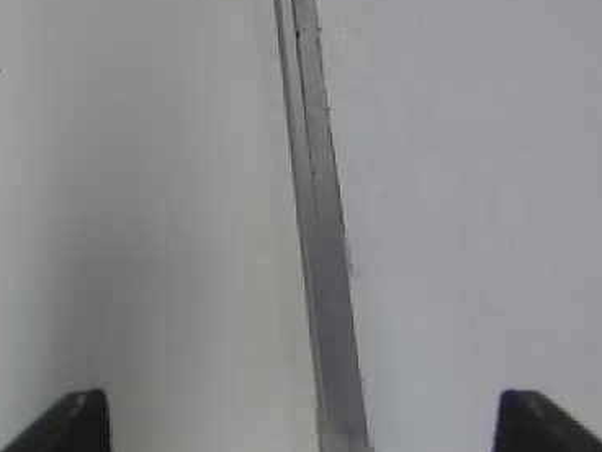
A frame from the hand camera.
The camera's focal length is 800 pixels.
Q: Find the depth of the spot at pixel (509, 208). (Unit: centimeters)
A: 37.8 centimeters
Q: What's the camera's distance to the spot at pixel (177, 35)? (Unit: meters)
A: 0.405 meters
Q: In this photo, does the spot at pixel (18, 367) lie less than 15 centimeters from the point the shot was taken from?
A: no
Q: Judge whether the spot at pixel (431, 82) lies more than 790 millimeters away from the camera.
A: no
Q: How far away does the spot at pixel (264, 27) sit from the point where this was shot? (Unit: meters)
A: 0.406 meters
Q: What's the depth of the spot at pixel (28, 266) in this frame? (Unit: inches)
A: 14.6 inches
